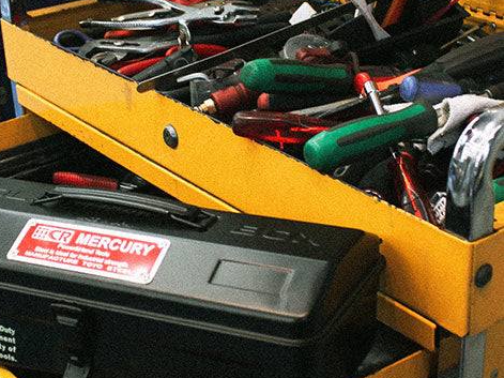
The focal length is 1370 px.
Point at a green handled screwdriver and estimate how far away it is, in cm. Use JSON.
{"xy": [369, 135], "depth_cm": 104.1}
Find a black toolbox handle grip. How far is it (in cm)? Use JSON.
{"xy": [134, 202], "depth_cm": 105.7}
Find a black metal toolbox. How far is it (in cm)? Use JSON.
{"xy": [140, 292], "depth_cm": 99.6}
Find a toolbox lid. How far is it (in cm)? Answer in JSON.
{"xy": [136, 255], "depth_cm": 102.1}
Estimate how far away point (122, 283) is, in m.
1.00
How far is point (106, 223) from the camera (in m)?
1.06
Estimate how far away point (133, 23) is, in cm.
143.2
